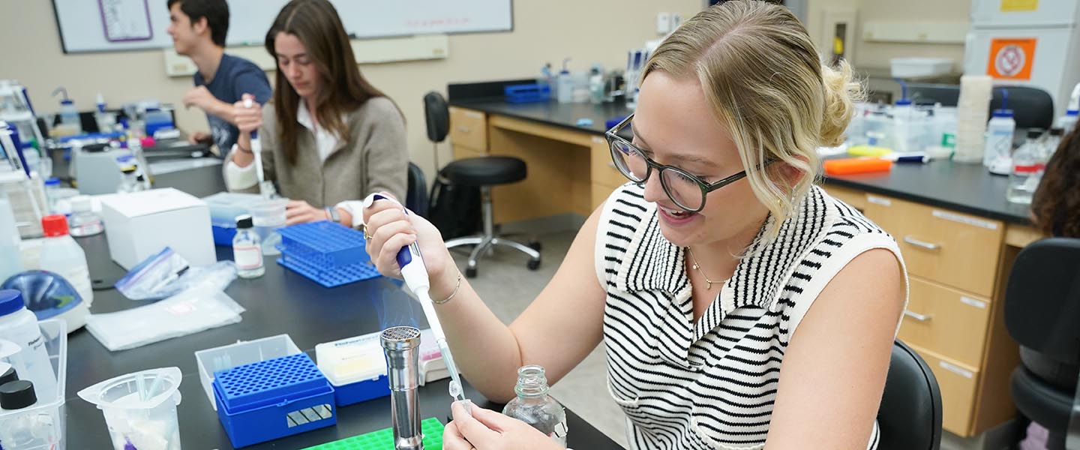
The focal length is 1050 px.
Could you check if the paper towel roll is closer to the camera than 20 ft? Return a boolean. true
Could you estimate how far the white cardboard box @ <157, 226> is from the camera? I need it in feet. Depth: 5.1 ft.
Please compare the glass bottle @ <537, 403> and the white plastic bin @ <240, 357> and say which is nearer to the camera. The glass bottle is the nearer one.
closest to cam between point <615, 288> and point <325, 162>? That's point <615, 288>.
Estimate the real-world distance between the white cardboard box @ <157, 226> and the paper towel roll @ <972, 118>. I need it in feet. About 5.4 ft, straight-line.
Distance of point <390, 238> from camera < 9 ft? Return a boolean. true
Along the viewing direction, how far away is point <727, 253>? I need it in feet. About 3.8 ft.
